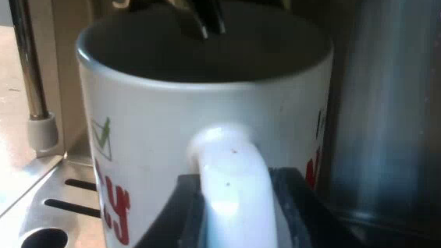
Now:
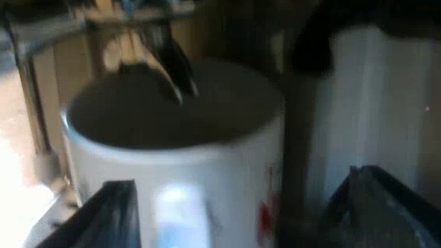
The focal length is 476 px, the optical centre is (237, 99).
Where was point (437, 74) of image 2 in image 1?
out of view
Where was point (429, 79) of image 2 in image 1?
out of view
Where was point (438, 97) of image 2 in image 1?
out of view
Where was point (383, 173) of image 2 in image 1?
on the gripper
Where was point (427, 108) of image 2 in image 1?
out of view
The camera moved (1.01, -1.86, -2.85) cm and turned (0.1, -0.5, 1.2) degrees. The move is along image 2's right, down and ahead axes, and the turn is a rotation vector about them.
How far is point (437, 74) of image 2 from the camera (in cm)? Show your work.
Match in image 1: out of view, so can't triangulate
Depth by eye ≈ 18.8 cm
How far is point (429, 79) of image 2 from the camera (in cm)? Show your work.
Match in image 1: out of view, so can't triangulate
Depth by eye ≈ 19.0 cm
